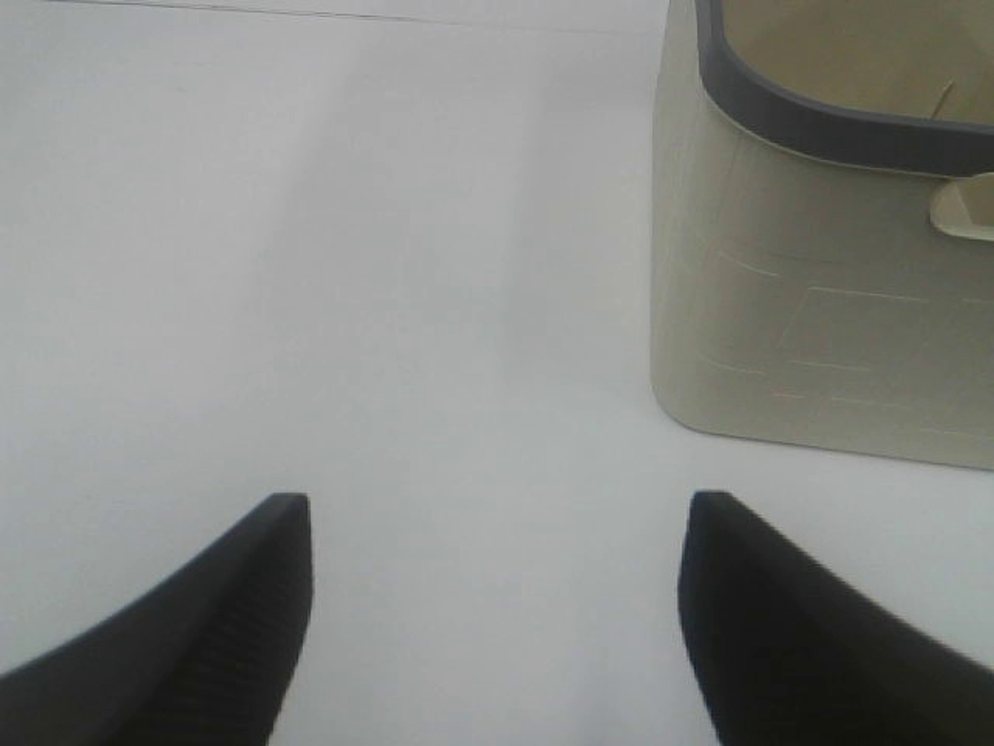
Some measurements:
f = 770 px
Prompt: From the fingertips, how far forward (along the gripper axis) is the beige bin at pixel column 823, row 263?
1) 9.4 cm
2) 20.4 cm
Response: 2) 20.4 cm

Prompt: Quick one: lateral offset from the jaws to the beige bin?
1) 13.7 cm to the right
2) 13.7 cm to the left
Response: 1) 13.7 cm to the right

